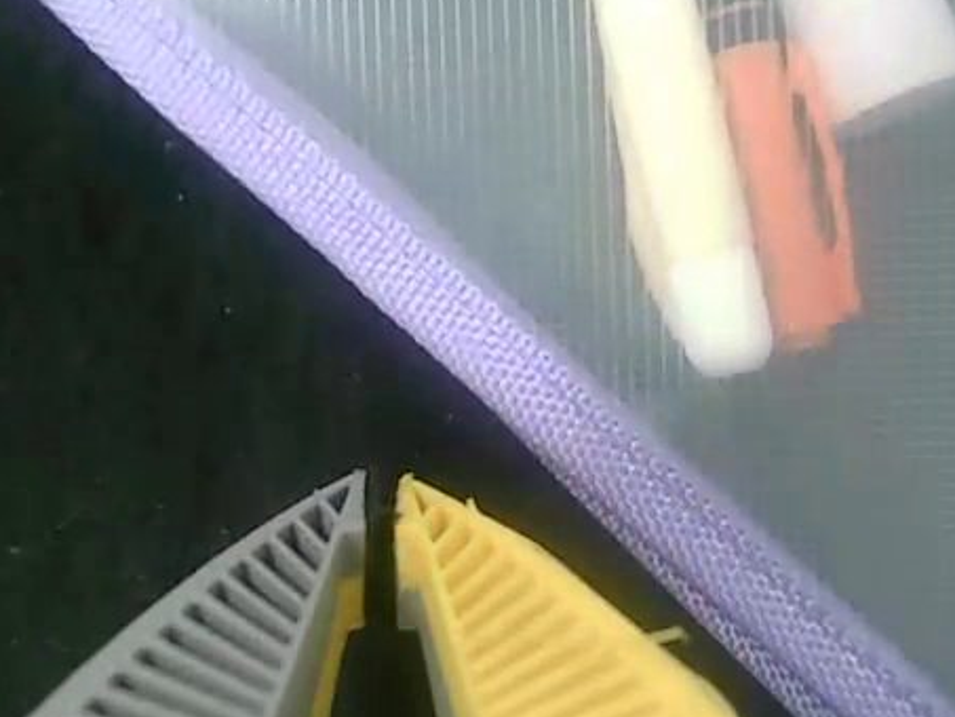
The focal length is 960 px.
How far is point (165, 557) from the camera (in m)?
0.14
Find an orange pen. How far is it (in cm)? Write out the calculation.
Location: (791, 167)
Edge pixels: (753, 1), (828, 332)
Span in pixels = sqrt((828 - 753)**2 + (332 - 1)**2) = 339 px
Real span ~ 5.2 cm
Depth = focal length * real span / span in pixels = 960 * 5.2 / 339 = 14.7 cm
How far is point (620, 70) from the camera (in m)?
0.15
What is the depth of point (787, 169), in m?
0.15
